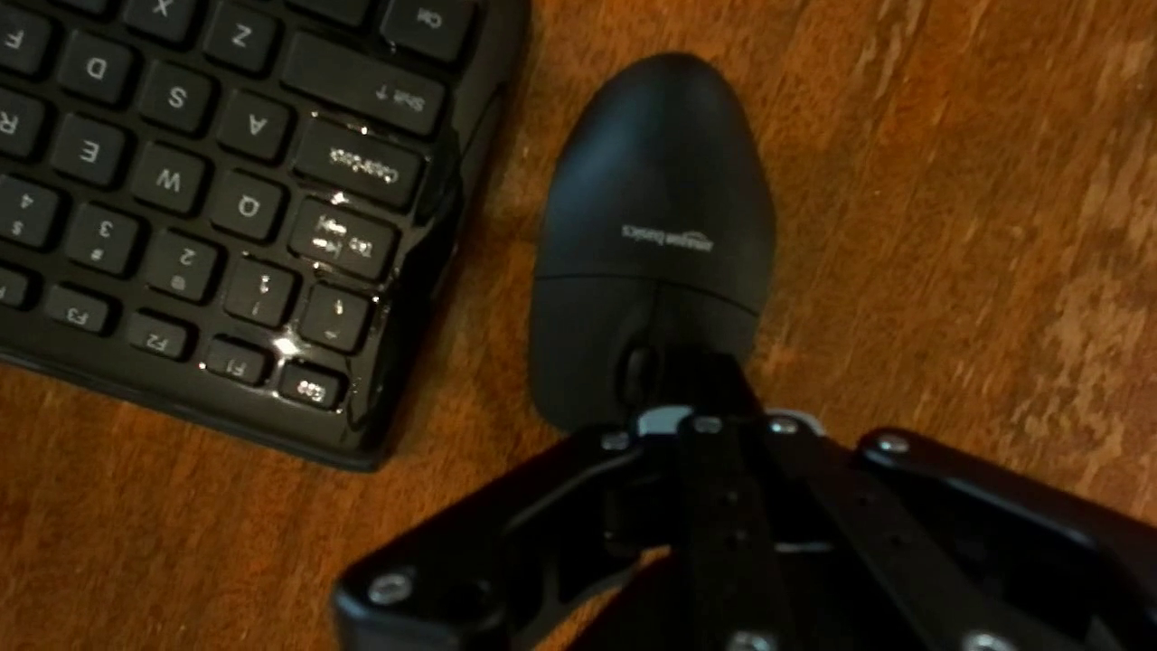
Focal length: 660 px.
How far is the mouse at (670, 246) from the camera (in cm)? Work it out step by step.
Physical size ≈ 5.9 cm
Opposite edges: (540, 235), (773, 256)
Size in the image = sqrt((773 - 540)^2 + (256 - 235)^2) = 234 px
Depth = focal length * physical size / size in the image = 660 * 5.9 / 234 = 16.6 cm
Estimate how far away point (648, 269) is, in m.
0.157
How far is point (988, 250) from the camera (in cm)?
19.6
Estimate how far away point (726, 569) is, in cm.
8.1
